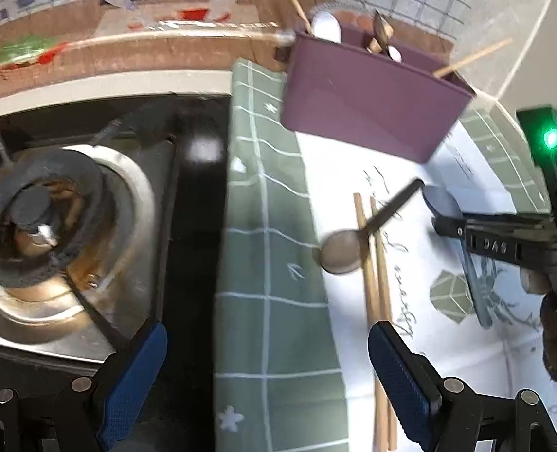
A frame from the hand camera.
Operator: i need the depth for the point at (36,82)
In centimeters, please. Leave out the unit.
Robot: 29.0
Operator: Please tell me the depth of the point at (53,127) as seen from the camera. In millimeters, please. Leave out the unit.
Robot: 246
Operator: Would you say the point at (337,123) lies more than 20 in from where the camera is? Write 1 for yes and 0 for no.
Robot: 0
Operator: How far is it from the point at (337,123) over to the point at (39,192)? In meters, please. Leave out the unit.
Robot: 0.269
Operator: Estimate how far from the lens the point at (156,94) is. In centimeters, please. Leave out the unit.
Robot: 29.6
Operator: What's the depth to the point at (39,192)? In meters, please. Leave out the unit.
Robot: 0.161
